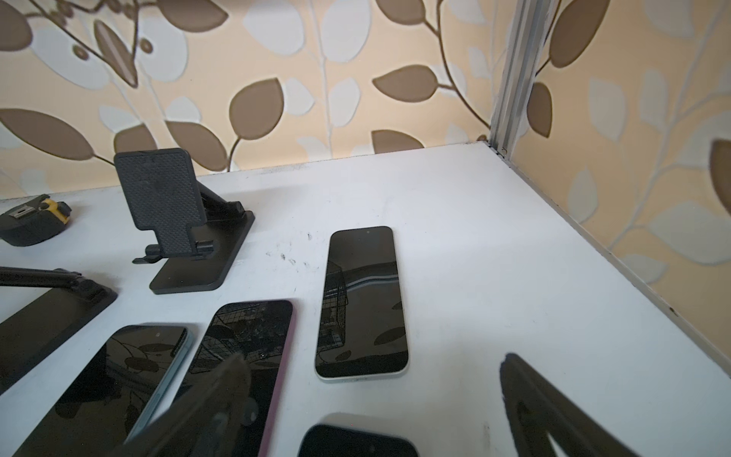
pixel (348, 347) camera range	19.4 centimeters.
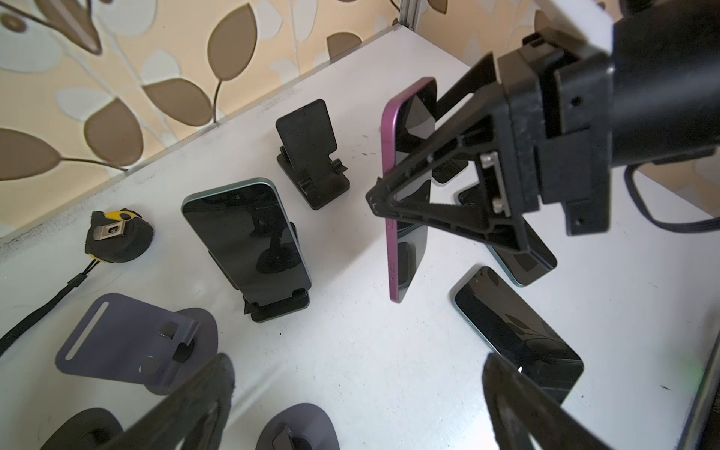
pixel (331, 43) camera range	53.7 centimeters.
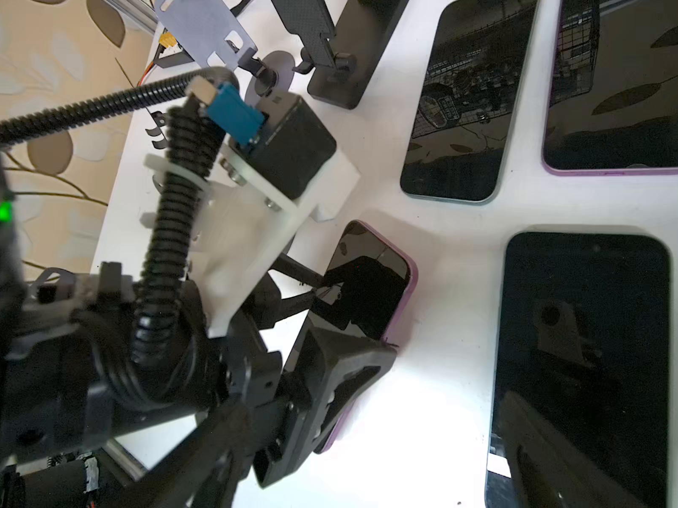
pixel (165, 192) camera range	9.8 centimeters.
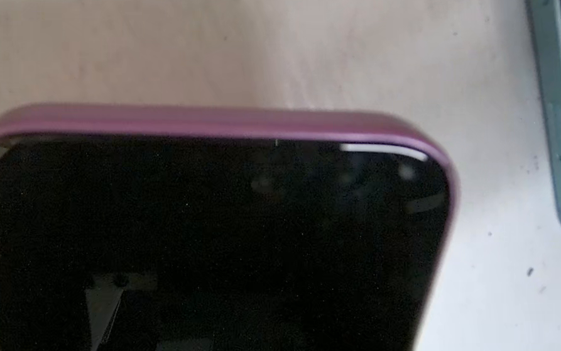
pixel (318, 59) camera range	10.2 centimeters.
